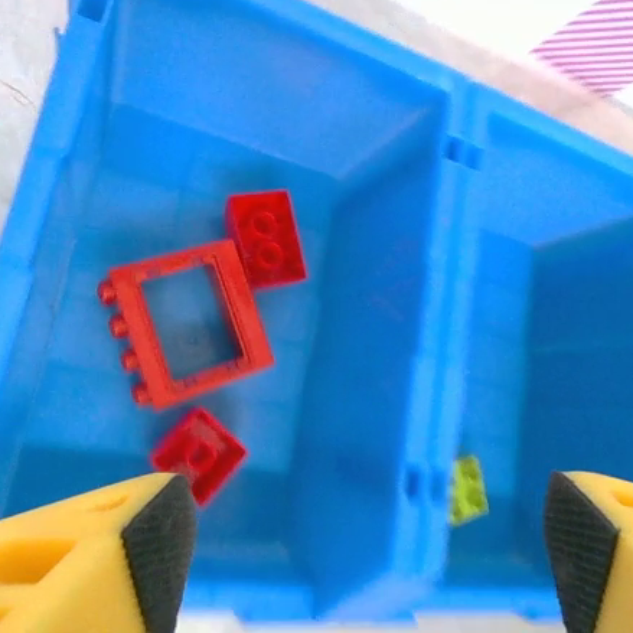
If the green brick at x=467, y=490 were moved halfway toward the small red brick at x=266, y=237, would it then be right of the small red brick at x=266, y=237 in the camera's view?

yes

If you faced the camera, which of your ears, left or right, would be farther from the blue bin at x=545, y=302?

right

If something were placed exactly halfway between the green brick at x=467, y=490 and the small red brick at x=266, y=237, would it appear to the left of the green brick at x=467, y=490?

yes

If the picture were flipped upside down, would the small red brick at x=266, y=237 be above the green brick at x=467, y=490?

no

